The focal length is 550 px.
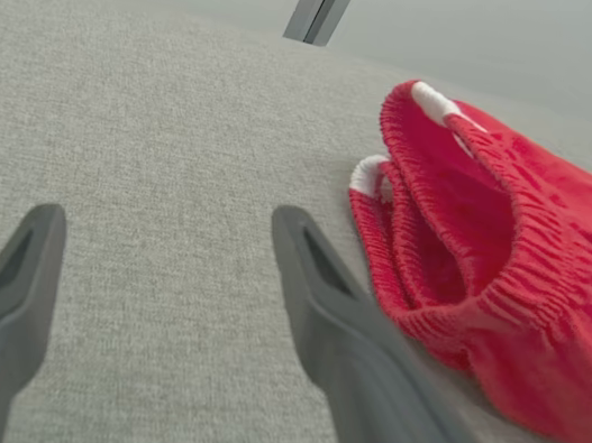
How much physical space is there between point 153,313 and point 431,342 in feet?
0.301

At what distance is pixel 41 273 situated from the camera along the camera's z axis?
0.269ft

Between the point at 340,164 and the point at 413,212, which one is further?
the point at 340,164

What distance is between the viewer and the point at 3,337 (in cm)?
7.2

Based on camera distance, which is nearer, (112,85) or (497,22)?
(112,85)

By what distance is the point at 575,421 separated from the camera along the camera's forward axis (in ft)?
0.620

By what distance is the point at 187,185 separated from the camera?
0.701 ft

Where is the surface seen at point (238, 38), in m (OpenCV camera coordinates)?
(-0.035, -0.115, 0.338)

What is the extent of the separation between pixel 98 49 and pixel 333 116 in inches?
5.07

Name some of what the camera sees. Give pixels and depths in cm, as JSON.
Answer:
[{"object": "elastic waistband", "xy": [479, 243], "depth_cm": 20.7}]

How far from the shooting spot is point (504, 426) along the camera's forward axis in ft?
0.651

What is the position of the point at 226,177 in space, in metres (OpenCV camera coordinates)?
(-0.029, -0.018, 0.227)

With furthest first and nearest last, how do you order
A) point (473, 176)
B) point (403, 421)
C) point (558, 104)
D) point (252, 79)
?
point (558, 104), point (252, 79), point (473, 176), point (403, 421)

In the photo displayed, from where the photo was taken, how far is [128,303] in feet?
0.544

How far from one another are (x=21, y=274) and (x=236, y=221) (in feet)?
0.433

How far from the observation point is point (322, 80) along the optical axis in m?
0.336

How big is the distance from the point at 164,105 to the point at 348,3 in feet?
1.684

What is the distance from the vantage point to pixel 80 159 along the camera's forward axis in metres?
0.199
